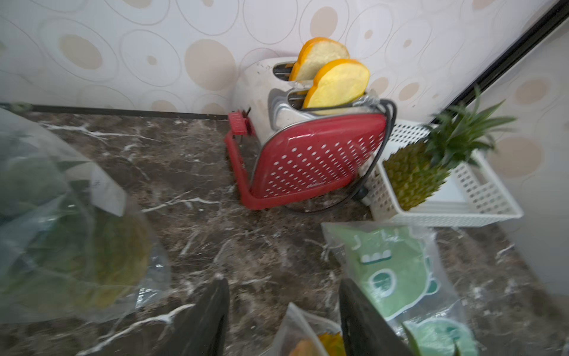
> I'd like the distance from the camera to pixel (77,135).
Approx. 38.2 centimeters
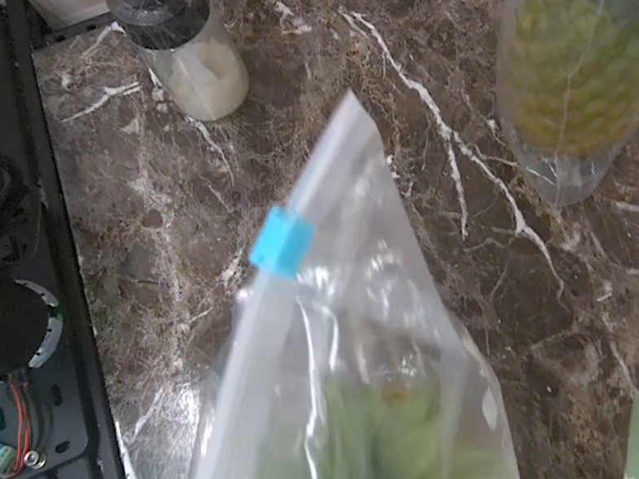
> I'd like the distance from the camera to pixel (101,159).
Approx. 51.0 centimeters
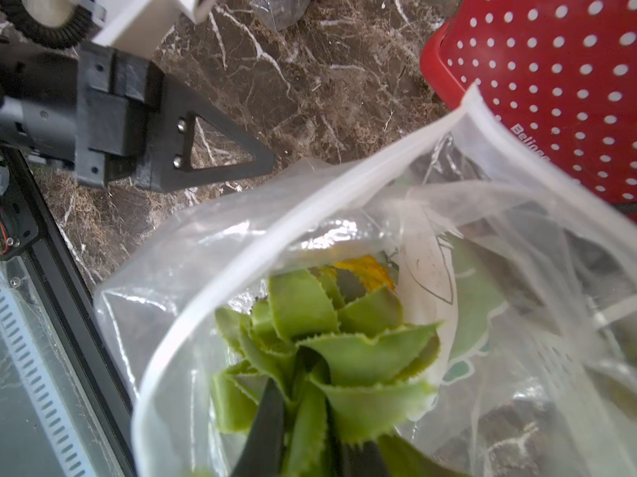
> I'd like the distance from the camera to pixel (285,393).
Approx. 7.4 centimeters
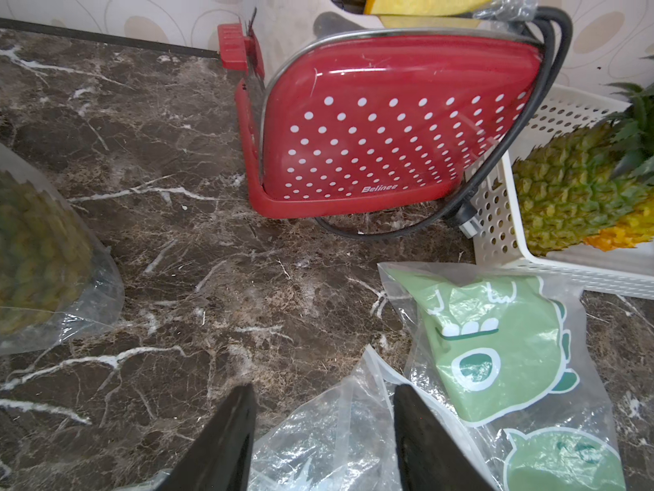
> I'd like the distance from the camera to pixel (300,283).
Approx. 30.7 centimeters
